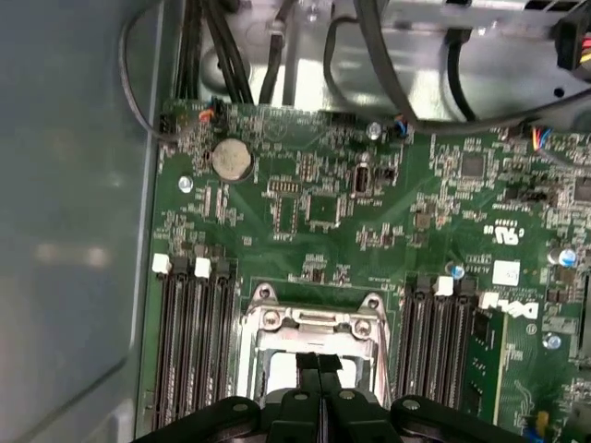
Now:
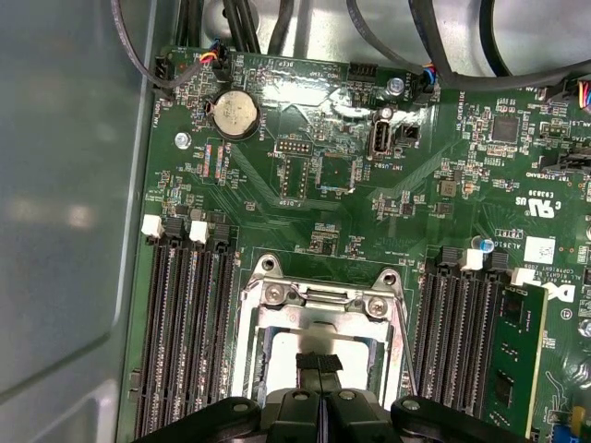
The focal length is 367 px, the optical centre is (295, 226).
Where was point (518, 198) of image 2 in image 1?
[486, 227]
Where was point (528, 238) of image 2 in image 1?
[496, 262]
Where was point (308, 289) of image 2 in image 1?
[301, 314]
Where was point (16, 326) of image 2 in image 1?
[53, 363]
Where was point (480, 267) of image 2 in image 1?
[451, 292]
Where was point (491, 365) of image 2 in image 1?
[465, 377]
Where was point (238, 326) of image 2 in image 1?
[240, 348]
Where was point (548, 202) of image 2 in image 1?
[512, 230]
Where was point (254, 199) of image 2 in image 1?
[250, 235]
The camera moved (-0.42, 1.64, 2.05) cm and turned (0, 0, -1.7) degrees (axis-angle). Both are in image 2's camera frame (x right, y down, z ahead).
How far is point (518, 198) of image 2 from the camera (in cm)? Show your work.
In image 1: (486, 227)
Lens distortion: small
Without the rotation = (486, 227) rotated by (0, 0, 1.7) degrees = (486, 233)
Parallax in y = 233 - 198 = 35 px
Pixels from centre = 233 - 226 = 7 px
Depth = (focal length × move down - pixels from centre × move ahead) / parallax = (367 × 1.64 - 7 × 2.05) / 35 = (601.88 - 14.35) / 35 = 587.53 / 35 = 16.8 cm
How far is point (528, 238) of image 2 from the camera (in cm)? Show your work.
In image 1: (496, 262)
Lens distortion: small
Without the rotation = (496, 262) rotated by (0, 0, 1.7) degrees = (495, 268)
Parallax in x = 495 - 528 = -33 px
Pixels from centre = 495 - 295 = 200 px
Depth = (focal length × move right - pixels from centre × move ahead) / parallax = (367 × (-0.42) - 200 × 2.05) / (-33) = (-154.14 - 410) / (-33) = -564.14 / (-33) = 17.1 cm
